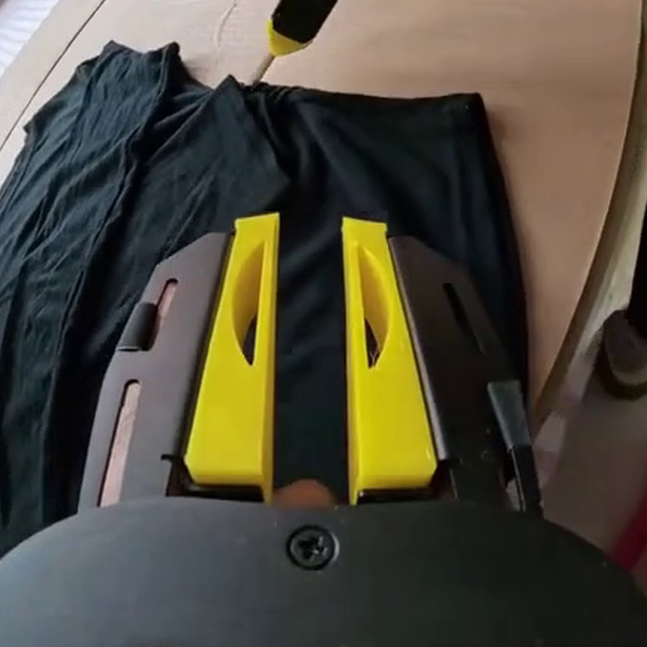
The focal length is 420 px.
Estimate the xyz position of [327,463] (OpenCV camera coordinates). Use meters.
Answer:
(0.003, 0.098, 0.293)

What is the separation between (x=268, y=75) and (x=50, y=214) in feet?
1.195

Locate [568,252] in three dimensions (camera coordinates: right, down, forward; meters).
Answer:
(0.164, -0.040, 0.254)

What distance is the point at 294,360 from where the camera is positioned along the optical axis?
31.5cm

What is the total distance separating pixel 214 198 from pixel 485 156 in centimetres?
23.7

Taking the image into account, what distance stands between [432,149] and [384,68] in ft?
0.371

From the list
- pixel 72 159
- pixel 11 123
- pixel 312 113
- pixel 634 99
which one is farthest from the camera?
pixel 11 123

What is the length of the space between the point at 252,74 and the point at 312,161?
0.560 ft

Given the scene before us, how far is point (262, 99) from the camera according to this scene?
0.347 meters

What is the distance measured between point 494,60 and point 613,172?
14.0 cm

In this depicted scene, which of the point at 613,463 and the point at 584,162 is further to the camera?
the point at 613,463

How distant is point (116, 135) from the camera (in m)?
0.477

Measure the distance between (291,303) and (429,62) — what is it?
0.244 m

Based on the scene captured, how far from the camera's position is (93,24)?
2.207 ft

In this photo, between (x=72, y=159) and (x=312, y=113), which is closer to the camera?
(x=312, y=113)

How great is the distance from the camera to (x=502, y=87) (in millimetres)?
288

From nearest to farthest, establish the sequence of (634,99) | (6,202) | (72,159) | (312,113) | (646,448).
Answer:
(634,99) < (312,113) < (72,159) < (6,202) < (646,448)

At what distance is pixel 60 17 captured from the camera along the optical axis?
31.45 inches

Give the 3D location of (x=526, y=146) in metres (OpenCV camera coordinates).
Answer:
(0.154, -0.124, 0.274)

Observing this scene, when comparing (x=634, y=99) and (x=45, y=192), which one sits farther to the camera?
(x=45, y=192)

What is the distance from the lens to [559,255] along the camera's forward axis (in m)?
0.256

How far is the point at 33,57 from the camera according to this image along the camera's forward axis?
31.10 inches

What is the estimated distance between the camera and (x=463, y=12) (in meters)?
0.313
